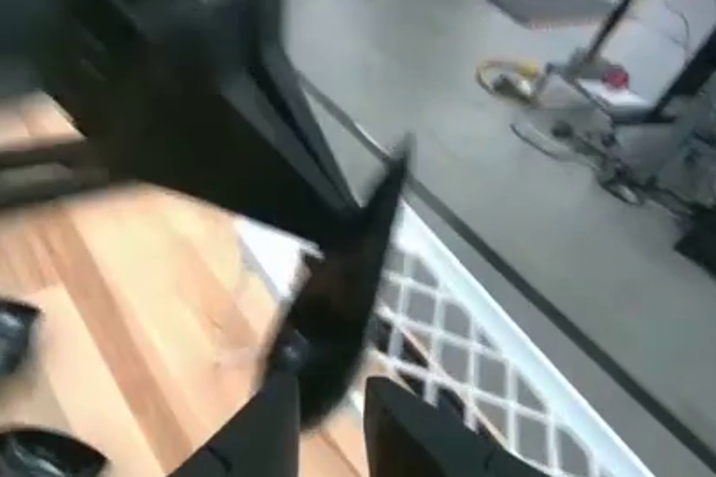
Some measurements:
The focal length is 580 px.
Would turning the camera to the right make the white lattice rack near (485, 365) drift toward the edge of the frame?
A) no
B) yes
A

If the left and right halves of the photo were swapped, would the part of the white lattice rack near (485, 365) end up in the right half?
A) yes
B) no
B

